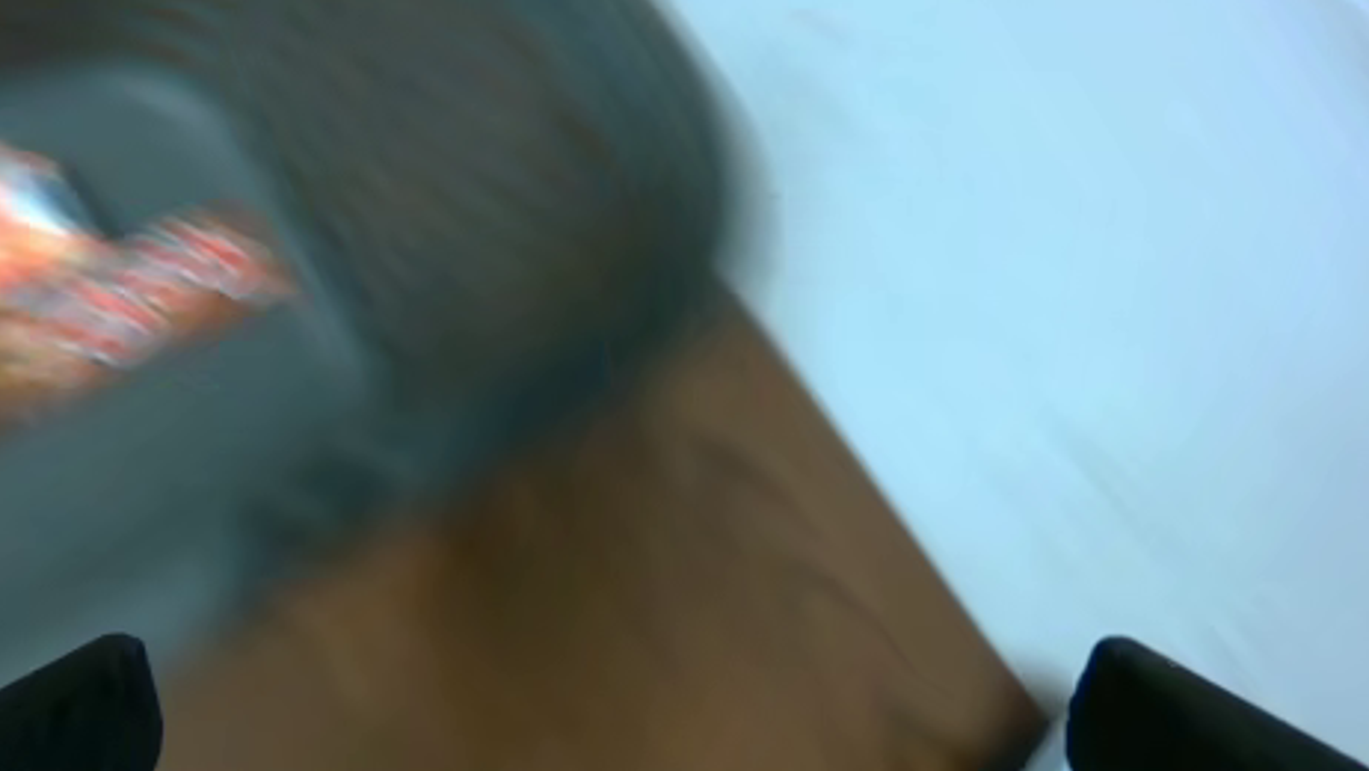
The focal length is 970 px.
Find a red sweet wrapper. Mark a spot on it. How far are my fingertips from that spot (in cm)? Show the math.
Where the fingertips would meet: at (596, 694), depth: about 9.5 cm
Red sweet wrapper: at (194, 274), depth: about 43.8 cm
Ahead = object depth - fingertip depth = 43.8 - 9.5 = 34.3 cm
Right of the fingertips: about -18.7 cm
Down from the fingertips: about -7.0 cm
Distance = sqrt(ahead^2 + right^2 + down^2) = sqrt(34.3^2 + (-18.7)^2 + (-7.0)^2) = 39.7 cm
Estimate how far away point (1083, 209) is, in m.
0.469
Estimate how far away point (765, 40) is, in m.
0.548
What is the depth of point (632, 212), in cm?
27.2
